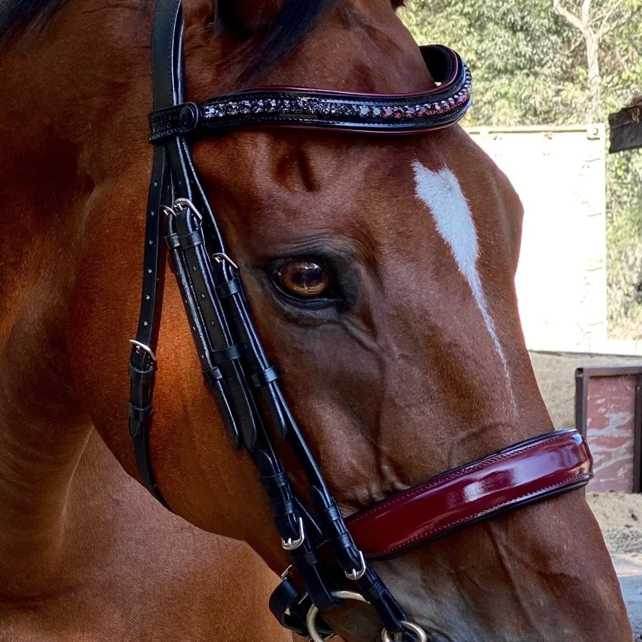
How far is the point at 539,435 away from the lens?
46.6 inches

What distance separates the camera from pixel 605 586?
116 centimetres

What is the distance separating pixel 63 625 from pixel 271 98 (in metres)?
0.92

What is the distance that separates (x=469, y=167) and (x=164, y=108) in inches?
12.6

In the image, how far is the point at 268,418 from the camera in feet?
4.02

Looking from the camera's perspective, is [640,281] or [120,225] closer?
[120,225]

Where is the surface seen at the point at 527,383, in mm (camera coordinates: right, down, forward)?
(192, 58, 1210)

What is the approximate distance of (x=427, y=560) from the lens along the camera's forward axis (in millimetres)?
1179

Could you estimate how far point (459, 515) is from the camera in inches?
44.5

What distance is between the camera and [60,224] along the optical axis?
1.49 m

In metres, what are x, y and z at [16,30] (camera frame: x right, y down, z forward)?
(-0.38, -0.36, 1.58)

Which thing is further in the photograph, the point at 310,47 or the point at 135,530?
the point at 135,530

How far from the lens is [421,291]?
3.87 ft

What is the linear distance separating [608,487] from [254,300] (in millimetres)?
5500

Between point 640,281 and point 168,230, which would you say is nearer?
point 168,230

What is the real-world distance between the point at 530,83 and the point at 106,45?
27196 millimetres

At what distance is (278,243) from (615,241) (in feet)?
90.5

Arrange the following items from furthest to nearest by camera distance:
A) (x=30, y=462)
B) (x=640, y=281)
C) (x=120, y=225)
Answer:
(x=640, y=281), (x=30, y=462), (x=120, y=225)

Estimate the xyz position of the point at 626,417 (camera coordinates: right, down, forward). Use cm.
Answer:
(151, 48, 646)

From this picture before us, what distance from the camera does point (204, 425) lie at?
1.30m

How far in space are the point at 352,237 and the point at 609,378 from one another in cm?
537

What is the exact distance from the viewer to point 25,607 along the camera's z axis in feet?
5.96

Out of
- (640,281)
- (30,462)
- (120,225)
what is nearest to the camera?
(120,225)
